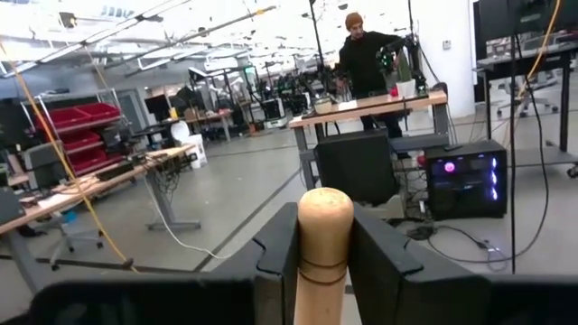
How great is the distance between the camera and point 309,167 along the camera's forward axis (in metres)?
2.593

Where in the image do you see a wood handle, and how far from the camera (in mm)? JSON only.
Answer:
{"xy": [323, 244], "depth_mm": 89}

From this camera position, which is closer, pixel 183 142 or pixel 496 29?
pixel 496 29

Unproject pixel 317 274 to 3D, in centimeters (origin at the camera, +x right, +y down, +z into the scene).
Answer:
(0.9, 3.6, 9.5)

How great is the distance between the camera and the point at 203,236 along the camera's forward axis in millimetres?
2643

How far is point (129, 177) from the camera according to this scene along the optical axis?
2200 mm

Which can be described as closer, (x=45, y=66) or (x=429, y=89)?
(x=429, y=89)

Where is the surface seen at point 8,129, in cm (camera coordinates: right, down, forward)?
(-352.6, -42.9, 360.5)

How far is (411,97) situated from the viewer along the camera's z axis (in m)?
2.153

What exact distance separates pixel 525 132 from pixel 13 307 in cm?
490.3

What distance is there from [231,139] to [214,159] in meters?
1.293

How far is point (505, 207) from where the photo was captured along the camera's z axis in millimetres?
1971

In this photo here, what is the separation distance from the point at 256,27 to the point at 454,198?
4873 mm

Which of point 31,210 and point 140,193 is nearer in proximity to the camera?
point 31,210

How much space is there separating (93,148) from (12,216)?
2.505 metres

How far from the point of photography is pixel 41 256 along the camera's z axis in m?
2.795

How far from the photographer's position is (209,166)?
5044 millimetres

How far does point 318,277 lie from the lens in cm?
9.6
